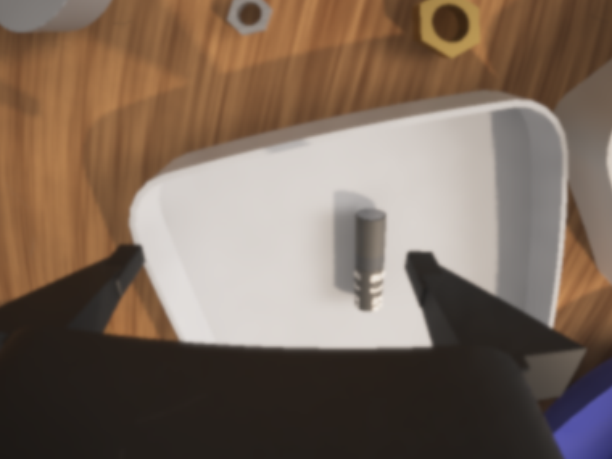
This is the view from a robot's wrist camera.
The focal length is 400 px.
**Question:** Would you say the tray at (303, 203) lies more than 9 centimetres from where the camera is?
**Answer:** yes

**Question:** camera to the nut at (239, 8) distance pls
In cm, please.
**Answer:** roughly 14.5 centimetres

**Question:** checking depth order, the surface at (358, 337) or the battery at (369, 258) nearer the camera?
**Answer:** the battery at (369, 258)

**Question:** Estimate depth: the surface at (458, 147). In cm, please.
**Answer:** roughly 17.2 centimetres

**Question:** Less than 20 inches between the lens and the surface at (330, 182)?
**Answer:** yes

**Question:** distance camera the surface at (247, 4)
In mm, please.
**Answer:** roughly 146 millimetres

